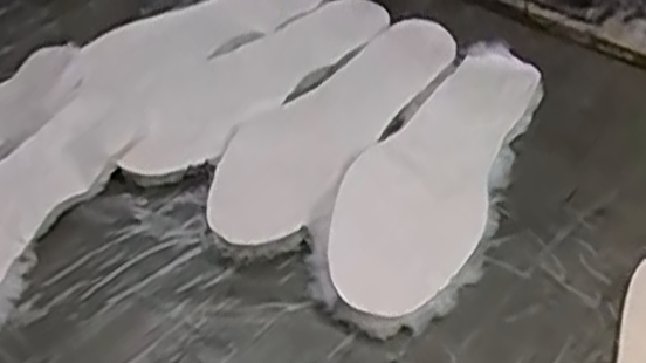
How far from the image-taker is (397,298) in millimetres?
494

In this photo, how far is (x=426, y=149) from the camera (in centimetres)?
59.2

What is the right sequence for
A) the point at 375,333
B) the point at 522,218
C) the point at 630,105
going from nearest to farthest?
the point at 375,333, the point at 522,218, the point at 630,105

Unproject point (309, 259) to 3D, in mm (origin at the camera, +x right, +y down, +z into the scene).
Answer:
(-8, 48, 530)

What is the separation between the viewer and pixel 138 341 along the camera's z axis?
0.501 m

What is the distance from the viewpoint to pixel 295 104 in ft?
2.125

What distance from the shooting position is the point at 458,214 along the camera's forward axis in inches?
21.14

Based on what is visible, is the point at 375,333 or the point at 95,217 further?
the point at 95,217

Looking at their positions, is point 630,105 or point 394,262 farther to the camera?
point 630,105

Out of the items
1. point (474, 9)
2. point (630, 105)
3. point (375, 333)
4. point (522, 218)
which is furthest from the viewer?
point (474, 9)

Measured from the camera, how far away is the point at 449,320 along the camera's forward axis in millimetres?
507

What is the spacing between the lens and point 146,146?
601 mm

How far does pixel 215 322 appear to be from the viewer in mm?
510

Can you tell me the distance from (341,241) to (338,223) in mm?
16

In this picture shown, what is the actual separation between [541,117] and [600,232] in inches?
4.91

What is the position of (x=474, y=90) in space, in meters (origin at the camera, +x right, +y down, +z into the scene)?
(0.112, -0.067, 0.647)

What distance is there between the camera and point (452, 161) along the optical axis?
57.7cm

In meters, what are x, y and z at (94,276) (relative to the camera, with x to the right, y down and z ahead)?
(-0.143, 0.060, 0.534)

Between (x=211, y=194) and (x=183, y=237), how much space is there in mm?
34

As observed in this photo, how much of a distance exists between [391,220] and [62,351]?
0.211 metres

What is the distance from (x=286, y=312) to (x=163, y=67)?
24.5 cm

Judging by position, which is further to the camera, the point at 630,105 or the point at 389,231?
the point at 630,105

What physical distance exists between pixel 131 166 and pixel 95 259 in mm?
77
